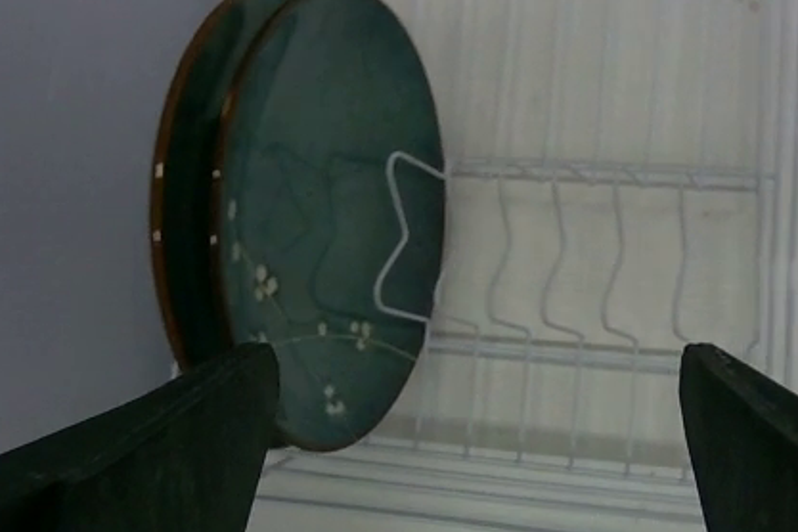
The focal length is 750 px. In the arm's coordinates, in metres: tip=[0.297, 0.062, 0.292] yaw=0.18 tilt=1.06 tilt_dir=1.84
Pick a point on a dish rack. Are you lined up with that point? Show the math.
Dish rack: at (653, 54)
Going straight down, the gripper lands at: (574, 385)
Offset right in the picture ≈ 0.053 m
Offset up in the picture ≈ 0.200 m
Picture right, in the arm's axes = (cos(yaw), sin(yaw)) = (cos(0.18), sin(0.18)) = (0.984, 0.179)
Picture up, in the arm's axes = (-sin(yaw), cos(yaw)) = (-0.179, 0.984)
Move = offset right · picture right + offset up · picture up = 0.053 · (0.984, 0.179) + 0.200 · (-0.179, 0.984) = (0.016, 0.206) m
New position = tip + move = (0.297, 0.062) + (0.016, 0.206) = (0.313, 0.268) m
Length of the move = √(0.016² + 0.206²) = 0.207 m
Lined up (within 0.02 m)? 0.207 ≥ 0.02, so no
